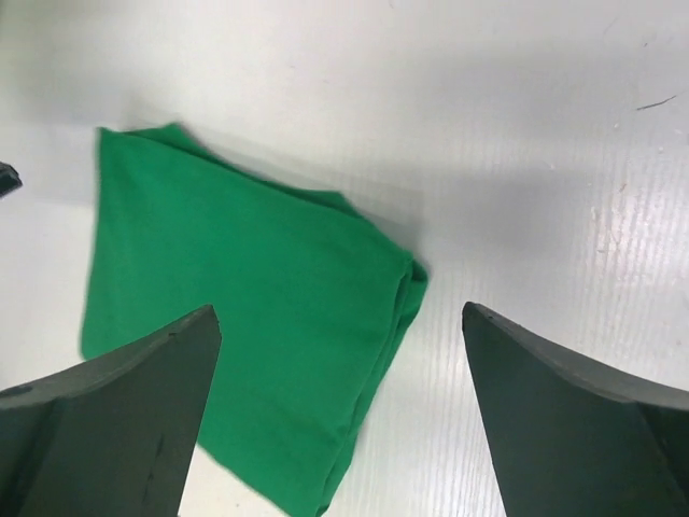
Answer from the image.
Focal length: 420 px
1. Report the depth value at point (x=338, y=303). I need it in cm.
26 centimetres or so.
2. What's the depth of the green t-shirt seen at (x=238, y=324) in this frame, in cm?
Estimated at 28 centimetres.
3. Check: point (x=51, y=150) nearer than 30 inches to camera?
Yes.
